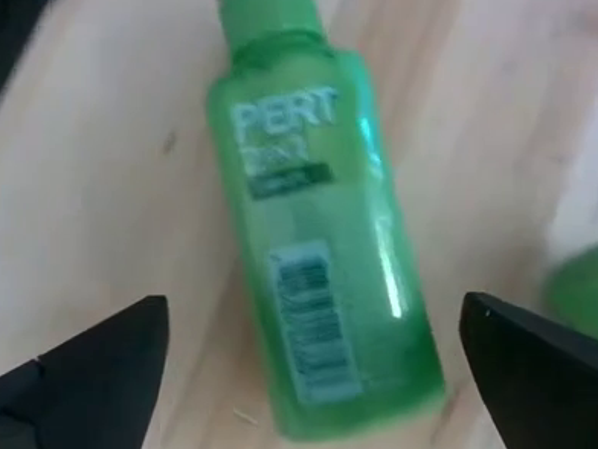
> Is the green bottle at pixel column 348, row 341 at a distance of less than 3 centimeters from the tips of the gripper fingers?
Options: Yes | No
Yes
